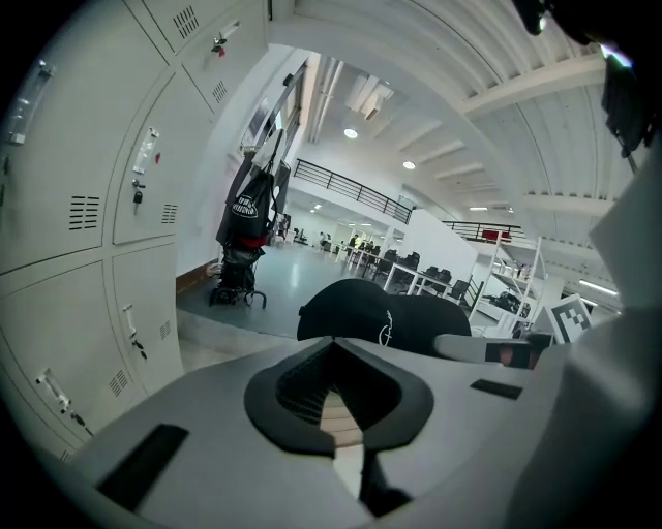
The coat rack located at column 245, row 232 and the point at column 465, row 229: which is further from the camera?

The point at column 465, row 229.

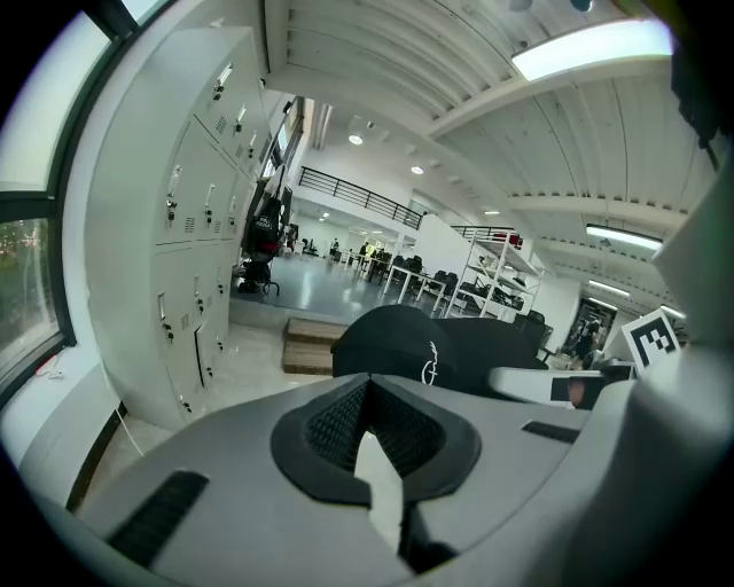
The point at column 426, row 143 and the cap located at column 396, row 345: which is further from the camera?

The point at column 426, row 143.

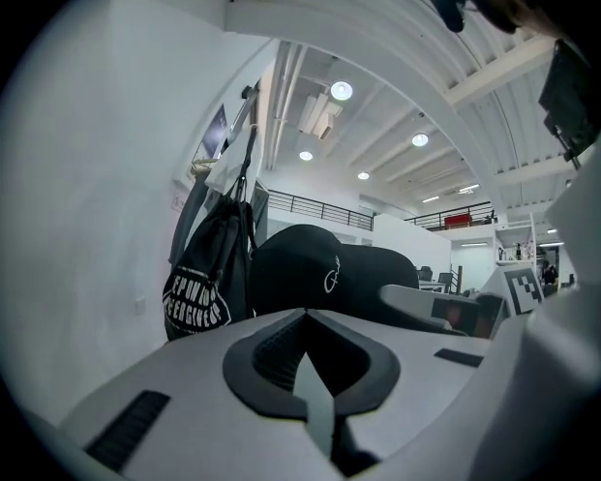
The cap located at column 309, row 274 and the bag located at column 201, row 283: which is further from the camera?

The bag.

